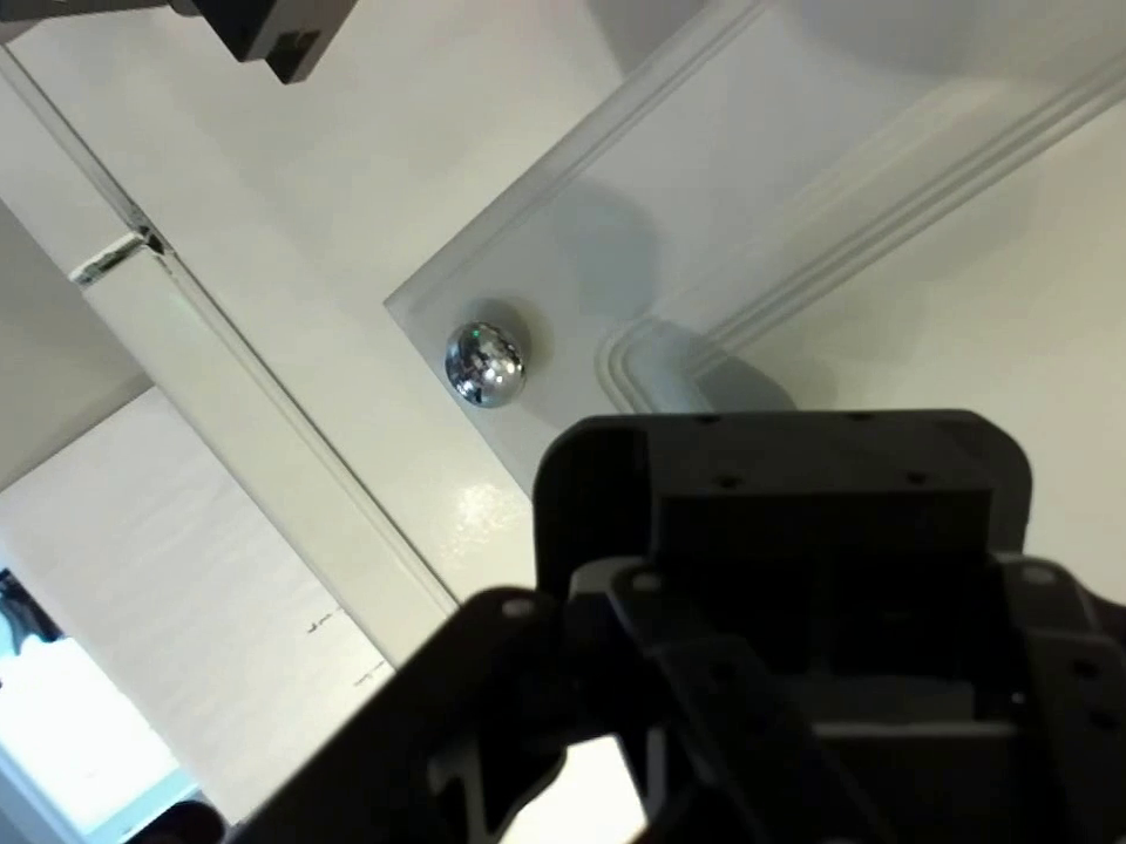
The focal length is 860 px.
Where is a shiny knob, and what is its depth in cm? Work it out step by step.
Position in the image: (485, 361)
Endpoints: (454, 335), (514, 395)
Size in the image = √((514 − 454)² + (395 − 335)²) = 85 px
Actual size ≈ 3.3 cm
Depth = focal length × actual size ÷ size in the image = 860 × 3.3 ÷ 85 = 33.4 cm
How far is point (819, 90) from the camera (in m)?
0.250
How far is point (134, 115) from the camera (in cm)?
80.5
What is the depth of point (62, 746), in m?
3.151
